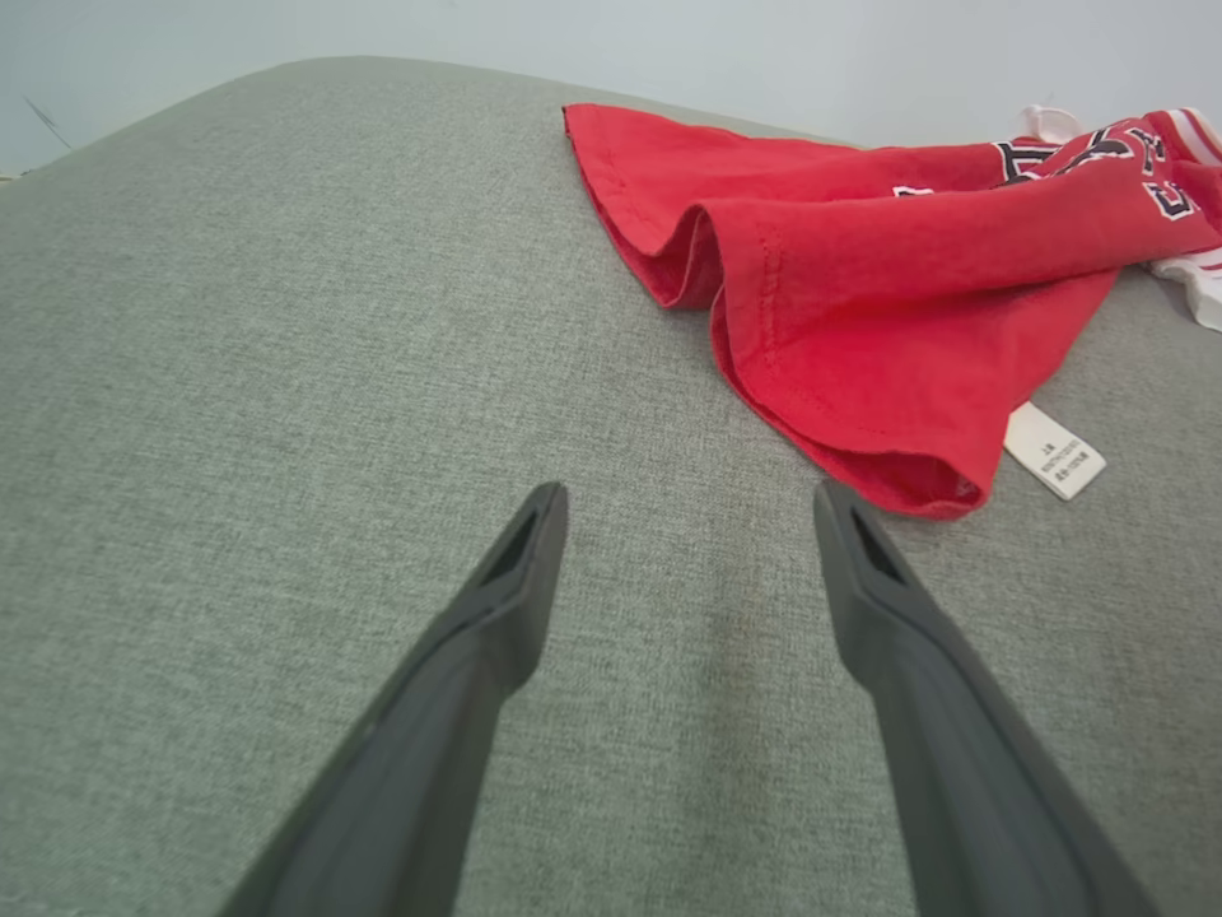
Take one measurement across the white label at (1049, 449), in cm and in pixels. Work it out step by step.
Real span ≈ 3.0 cm
Edges: (1011, 416), (1088, 483)
Span in pixels = √((1088 - 1011)² + (483 - 416)²) = 102 px
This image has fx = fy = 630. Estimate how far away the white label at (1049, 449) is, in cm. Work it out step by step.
Depth = focal length × real span / span in pixels = 630 × 3.0 / 102 = 18.5 cm
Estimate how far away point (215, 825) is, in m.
0.110
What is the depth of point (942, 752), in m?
0.063
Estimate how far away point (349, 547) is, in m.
0.144
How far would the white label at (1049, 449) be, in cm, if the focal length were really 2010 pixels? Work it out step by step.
Depth = focal length × real span / span in pixels = 2010 × 3.0 / 102 = 59.1 cm
